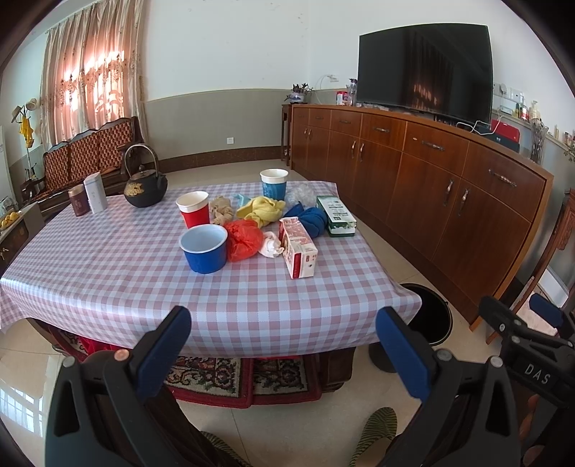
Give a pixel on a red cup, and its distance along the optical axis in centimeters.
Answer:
(194, 214), 40.1 centimeters

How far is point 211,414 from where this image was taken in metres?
0.491

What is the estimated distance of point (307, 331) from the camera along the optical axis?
30.1 centimetres

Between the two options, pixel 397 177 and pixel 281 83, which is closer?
pixel 397 177

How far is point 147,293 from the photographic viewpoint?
0.992 ft

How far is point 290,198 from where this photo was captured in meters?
0.525

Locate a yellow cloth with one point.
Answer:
(260,210)

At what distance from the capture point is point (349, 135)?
52.98 inches

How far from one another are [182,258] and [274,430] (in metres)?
0.539

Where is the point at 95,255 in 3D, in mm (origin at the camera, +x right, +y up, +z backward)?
(-428, -25, -374)

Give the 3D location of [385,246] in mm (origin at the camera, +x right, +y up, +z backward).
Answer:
(629, -13, -1213)

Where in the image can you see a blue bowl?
[204, 248]

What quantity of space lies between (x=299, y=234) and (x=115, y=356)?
31.7cm

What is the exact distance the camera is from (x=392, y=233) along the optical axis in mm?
1183

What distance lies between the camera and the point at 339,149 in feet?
4.935

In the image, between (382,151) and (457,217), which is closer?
(457,217)

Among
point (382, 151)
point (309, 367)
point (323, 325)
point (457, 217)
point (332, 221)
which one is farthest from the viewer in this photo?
point (382, 151)

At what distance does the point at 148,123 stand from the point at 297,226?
277.7 cm

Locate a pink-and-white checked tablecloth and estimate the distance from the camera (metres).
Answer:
[107, 273], 0.333 metres

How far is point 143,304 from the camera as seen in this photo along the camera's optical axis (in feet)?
0.932

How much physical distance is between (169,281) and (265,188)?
31.5cm
